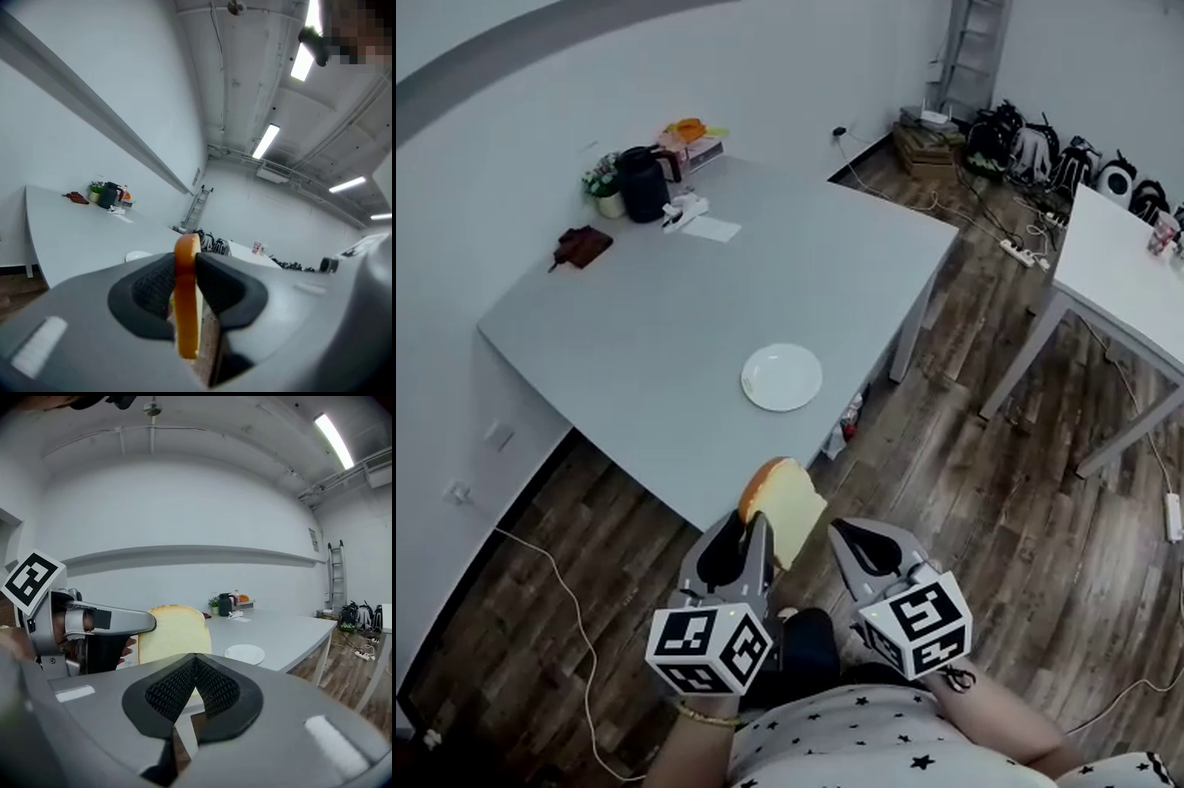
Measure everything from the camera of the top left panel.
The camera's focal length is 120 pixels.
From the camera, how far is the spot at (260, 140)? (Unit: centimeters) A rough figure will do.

About 218 cm

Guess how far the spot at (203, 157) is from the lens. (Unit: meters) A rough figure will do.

About 3.47 m

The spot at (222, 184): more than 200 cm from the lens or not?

Yes

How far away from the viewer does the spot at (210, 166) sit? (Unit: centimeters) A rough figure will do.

About 412 cm

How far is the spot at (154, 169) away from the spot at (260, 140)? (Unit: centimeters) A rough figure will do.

About 221 cm

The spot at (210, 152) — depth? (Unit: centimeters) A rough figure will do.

About 388 cm

